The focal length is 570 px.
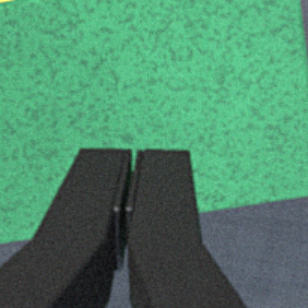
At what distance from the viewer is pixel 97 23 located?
141mm

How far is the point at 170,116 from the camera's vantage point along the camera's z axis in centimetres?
15.3

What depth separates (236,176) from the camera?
0.16 m

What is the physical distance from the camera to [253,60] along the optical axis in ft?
0.47

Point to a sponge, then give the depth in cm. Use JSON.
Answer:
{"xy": [111, 80], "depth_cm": 14.9}

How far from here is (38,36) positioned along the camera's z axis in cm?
14.5

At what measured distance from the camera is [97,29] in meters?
0.14
